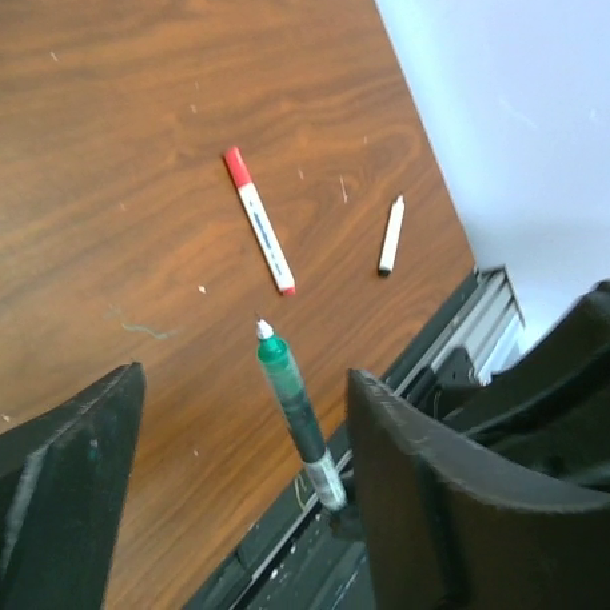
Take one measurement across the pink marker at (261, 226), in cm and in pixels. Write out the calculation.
Physical size: about 12.3 cm
Opposite edges: (229, 150), (290, 294)
Size in the image = sqrt((290 - 229)^2 + (294 - 150)^2) = 156 px
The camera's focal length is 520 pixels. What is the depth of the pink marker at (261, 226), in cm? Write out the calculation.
Distance = focal length * physical size / size in the image = 520 * 12.3 / 156 = 41.0 cm
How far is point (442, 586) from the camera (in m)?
0.068
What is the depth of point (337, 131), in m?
0.523
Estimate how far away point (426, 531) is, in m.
0.075
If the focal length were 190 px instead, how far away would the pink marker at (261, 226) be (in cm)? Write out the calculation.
Distance = focal length * physical size / size in the image = 190 * 12.3 / 156 = 15.0 cm
